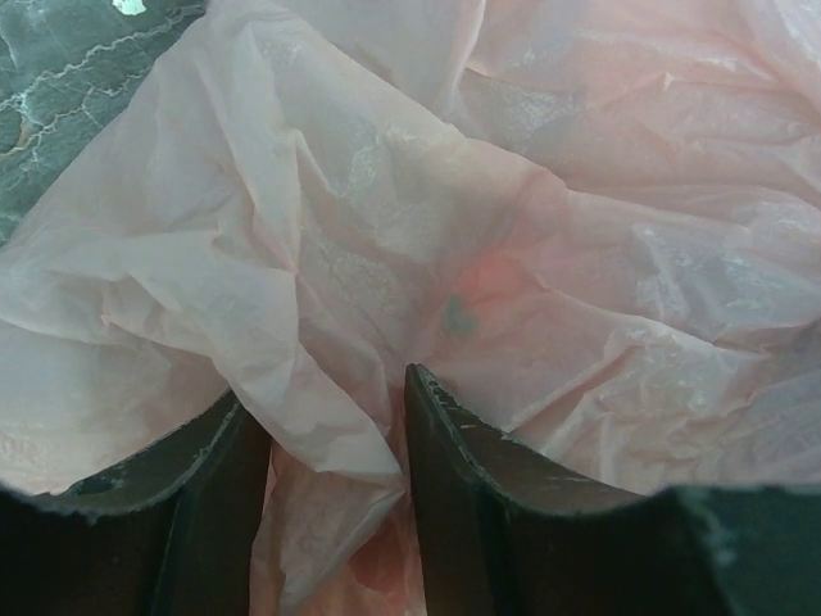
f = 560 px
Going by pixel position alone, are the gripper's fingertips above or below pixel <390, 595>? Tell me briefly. In the picture, the gripper's fingertips are above pixel <390, 595>.
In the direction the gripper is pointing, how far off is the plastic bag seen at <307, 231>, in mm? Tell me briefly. The plastic bag seen at <307, 231>: 15 millimeters.
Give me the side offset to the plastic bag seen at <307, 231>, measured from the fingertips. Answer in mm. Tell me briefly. About 7 millimeters left.
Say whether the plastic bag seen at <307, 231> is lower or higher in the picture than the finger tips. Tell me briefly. In the picture, the plastic bag seen at <307, 231> appears higher than the finger tips.
